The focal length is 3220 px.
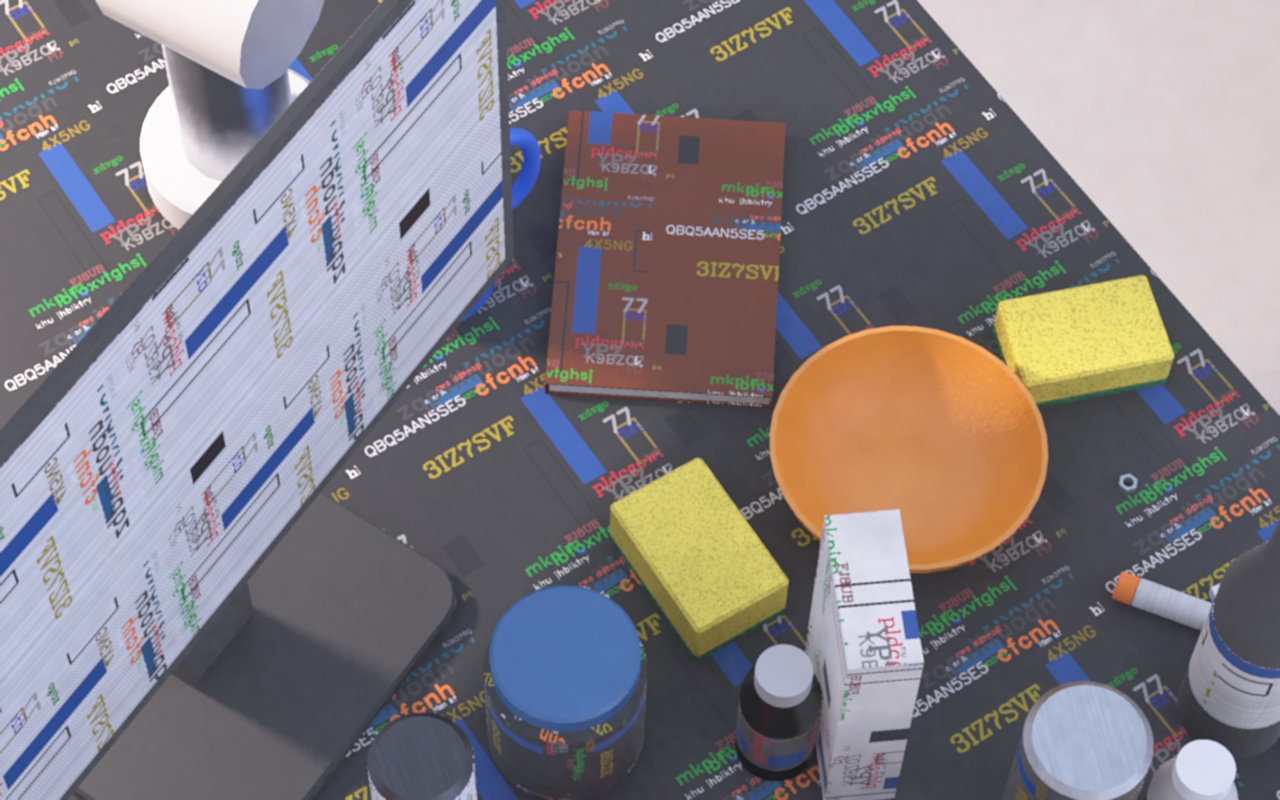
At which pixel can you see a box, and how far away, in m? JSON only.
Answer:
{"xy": [863, 654], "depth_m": 1.587}

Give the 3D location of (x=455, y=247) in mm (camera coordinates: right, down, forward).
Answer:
(-99, -82, 1725)

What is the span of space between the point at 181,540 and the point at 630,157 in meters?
0.448

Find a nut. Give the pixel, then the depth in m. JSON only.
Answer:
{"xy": [1130, 480], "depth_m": 1.833}

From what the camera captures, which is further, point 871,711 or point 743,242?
point 743,242

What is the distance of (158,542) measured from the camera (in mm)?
1576

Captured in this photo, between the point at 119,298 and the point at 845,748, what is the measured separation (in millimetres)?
478

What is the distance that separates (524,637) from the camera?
1.664 meters

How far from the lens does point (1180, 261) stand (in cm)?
296.6

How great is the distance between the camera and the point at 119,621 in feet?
5.199

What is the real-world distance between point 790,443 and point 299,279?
36.5 centimetres

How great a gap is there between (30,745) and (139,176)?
470 mm

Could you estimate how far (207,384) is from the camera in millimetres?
1528

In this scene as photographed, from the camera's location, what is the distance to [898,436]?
1.842m

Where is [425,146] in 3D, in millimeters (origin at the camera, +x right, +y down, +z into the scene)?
(-108, -127, 1613)

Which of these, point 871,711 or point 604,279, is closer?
point 871,711

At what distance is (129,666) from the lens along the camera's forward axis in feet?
5.337

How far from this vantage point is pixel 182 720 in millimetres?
1741

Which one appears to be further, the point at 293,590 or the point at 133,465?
the point at 293,590
